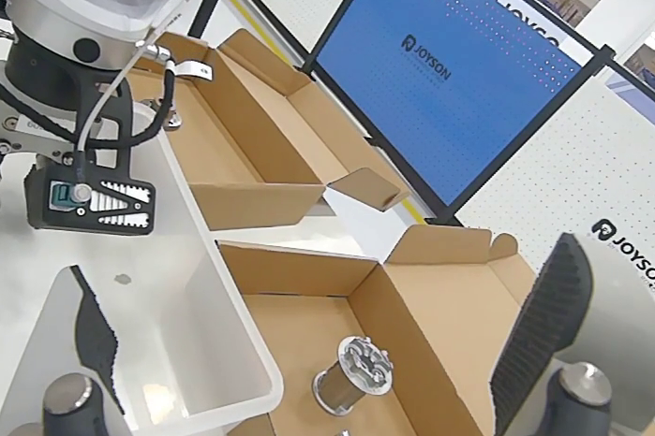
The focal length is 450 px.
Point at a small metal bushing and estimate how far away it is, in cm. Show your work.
Pixel: (363, 371)
Opposite edges: (330, 413), (378, 348)
Span in pixels = sqrt((378 - 330)^2 + (413 - 348)^2) = 81 px
Actual span: about 6.7 cm
Depth = focal length * actual span / span in pixels = 450 * 6.7 / 81 = 37.2 cm
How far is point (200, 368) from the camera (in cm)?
30.7
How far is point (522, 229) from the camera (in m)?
2.166
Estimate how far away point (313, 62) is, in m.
3.447
